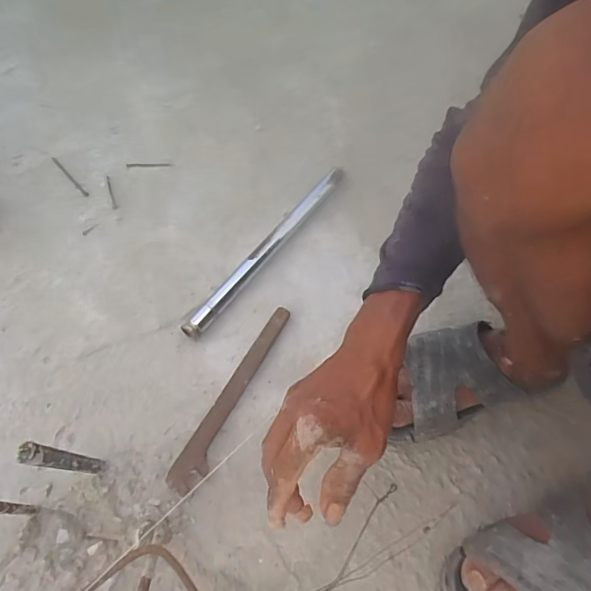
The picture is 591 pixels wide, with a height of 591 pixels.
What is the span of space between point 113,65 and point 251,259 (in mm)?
522

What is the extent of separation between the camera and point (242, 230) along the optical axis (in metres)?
0.658

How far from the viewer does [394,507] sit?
0.507 meters

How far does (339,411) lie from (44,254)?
504mm

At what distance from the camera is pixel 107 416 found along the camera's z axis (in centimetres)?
50.6

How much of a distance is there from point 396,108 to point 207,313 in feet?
1.879

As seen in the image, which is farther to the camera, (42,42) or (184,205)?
(42,42)

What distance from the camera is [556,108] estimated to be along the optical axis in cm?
17.7

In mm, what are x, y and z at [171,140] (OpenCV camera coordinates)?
(-218, -272, 717)

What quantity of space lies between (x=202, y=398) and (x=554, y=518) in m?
0.378

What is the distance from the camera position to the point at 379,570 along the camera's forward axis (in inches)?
18.94

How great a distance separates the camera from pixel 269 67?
822mm

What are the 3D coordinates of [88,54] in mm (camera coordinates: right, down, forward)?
(-411, -478, 785)

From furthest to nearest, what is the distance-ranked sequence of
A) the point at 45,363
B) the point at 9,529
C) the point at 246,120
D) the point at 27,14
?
the point at 27,14 > the point at 246,120 > the point at 45,363 > the point at 9,529

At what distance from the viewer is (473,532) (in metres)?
0.503

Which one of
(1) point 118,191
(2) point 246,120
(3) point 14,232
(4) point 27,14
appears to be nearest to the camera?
(3) point 14,232

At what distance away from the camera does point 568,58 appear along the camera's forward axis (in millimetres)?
175

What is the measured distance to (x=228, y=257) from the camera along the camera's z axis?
634 mm

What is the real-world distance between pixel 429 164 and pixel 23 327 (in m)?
0.526

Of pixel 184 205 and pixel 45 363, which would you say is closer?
pixel 45 363

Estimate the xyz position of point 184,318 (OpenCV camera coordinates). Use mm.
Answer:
(-152, 29, 580)

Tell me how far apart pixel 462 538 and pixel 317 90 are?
743 millimetres
